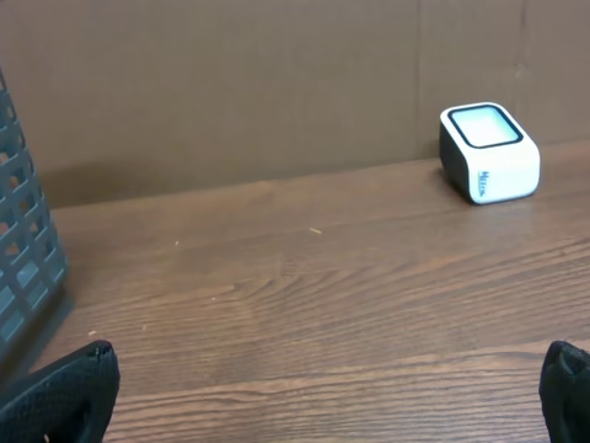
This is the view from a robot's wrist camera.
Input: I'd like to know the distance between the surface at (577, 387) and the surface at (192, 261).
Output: approximately 42 centimeters
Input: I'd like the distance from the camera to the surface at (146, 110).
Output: approximately 61 centimeters
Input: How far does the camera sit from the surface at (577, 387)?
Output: approximately 7 centimeters
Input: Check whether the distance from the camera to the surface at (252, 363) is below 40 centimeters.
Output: yes
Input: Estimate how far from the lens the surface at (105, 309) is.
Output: approximately 41 centimeters
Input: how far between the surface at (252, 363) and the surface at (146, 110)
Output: approximately 44 centimeters
